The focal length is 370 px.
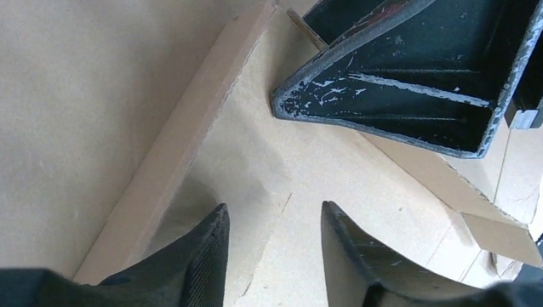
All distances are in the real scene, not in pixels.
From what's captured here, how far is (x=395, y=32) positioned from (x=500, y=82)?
3.6 cm

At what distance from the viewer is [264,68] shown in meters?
0.146

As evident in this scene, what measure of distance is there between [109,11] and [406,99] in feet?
0.452

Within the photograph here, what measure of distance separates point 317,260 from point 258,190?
0.128 m

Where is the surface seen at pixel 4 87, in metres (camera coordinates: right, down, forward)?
(-0.116, -0.029, 0.161)

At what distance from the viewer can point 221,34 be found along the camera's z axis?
192 mm

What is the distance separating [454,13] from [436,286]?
8.3cm

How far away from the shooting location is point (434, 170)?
25.6cm

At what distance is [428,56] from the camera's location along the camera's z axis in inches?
4.82

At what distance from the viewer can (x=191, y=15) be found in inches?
7.40

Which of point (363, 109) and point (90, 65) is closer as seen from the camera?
point (363, 109)

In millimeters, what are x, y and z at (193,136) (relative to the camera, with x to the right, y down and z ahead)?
(-30, -7, 143)

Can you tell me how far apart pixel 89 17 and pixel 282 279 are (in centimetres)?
19.7

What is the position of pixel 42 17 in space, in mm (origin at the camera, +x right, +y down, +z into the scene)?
(-100, -59, 161)

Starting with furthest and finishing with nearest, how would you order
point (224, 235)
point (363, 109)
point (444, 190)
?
point (444, 190)
point (363, 109)
point (224, 235)

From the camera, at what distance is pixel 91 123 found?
17.8 cm

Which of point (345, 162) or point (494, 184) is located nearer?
point (345, 162)

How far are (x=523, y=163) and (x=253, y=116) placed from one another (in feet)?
1.047

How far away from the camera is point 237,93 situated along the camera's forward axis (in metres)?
0.143

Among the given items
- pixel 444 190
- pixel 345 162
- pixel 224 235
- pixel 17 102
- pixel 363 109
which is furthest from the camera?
pixel 444 190

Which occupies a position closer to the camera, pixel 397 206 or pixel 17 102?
pixel 17 102

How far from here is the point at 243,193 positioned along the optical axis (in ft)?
0.514

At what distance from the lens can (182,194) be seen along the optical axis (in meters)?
0.141
